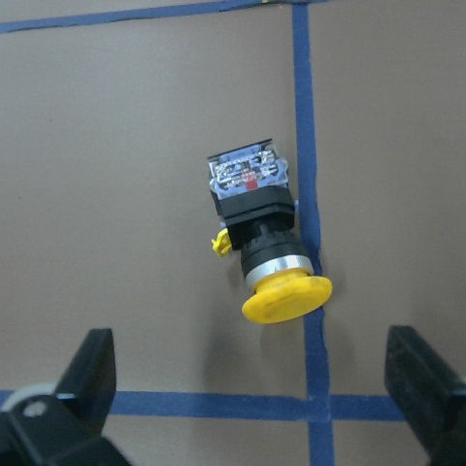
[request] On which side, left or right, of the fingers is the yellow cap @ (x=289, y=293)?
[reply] right
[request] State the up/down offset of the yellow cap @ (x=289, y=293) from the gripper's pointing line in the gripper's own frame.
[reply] up: 0.4 inches
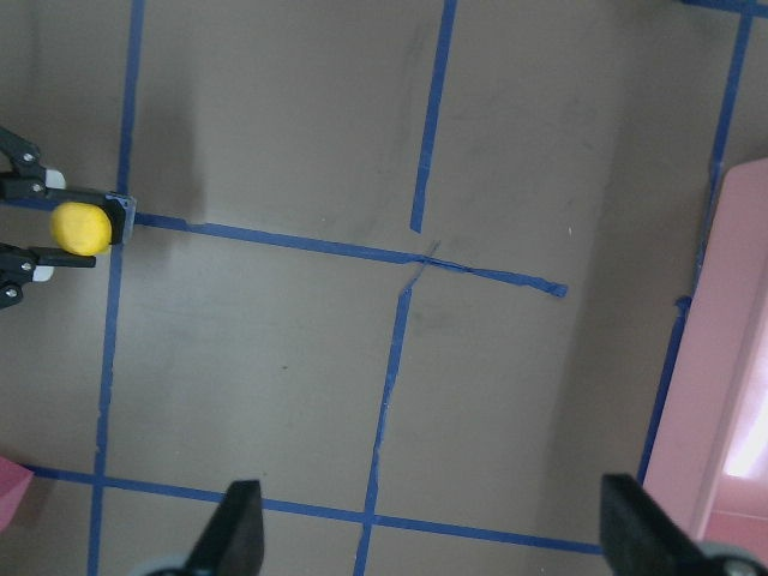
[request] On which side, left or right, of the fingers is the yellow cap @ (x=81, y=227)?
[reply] left
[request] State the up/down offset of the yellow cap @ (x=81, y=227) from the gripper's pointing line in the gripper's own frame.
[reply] up: 3.0 inches
